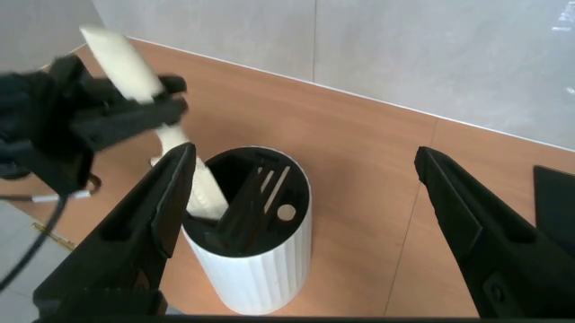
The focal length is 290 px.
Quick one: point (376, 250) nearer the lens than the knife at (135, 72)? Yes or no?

No.

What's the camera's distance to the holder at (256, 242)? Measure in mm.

The holder at (256, 242) has a depth from the camera of 307 mm.

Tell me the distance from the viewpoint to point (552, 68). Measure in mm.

From the look of it, point (552, 68) is 488 mm from the camera.

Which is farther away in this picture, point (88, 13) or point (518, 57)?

Measured from the camera, the farther of point (88, 13) and point (518, 57) is point (88, 13).

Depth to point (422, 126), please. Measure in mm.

The estimated depth of point (422, 126) from the camera is 635 mm.

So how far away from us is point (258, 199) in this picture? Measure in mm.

Point (258, 199) has a depth from the camera of 328 mm.

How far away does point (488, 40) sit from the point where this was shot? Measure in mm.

In this image, the depth of point (488, 40) is roughly 502 mm.

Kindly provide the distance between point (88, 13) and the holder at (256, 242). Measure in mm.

The straight-line distance between point (88, 13) and the holder at (256, 242) is 987 mm.

